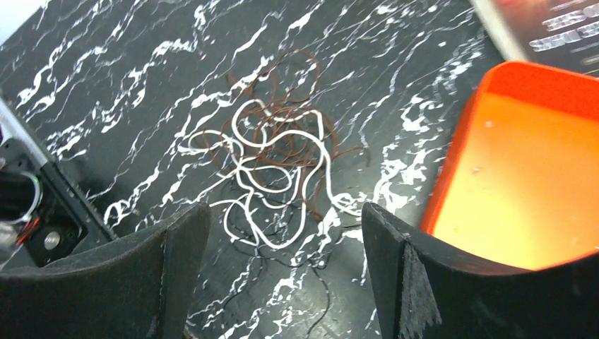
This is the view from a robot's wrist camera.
the point at (424, 179) camera distance	30.7 centimeters
the point at (560, 131) distance from lens	29.0 centimeters
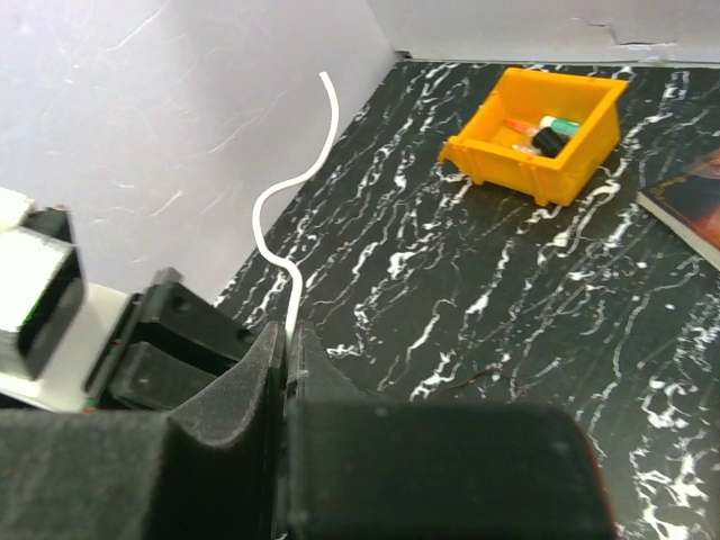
the point at (51, 114) camera distance	55.8 centimeters
the point at (203, 380) distance from lens	19.9 centimeters
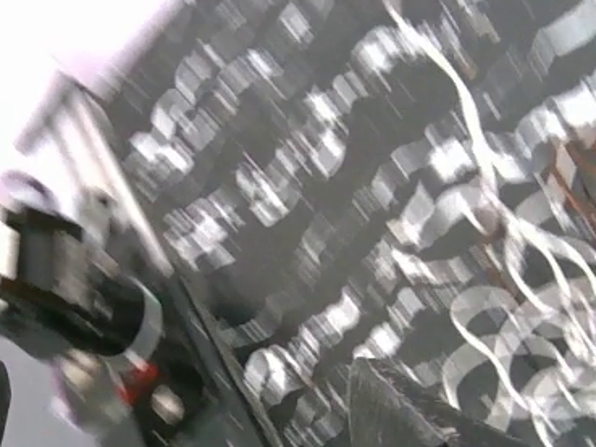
the point at (273, 205) camera distance	49.6 centimeters
the point at (343, 137) distance from lens	48.1 centimeters
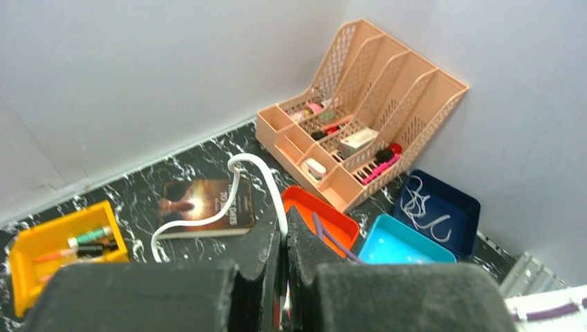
the point at (314, 53) camera distance	89.6 centimeters
the point at (463, 170) distance from lens	75.3 centimeters
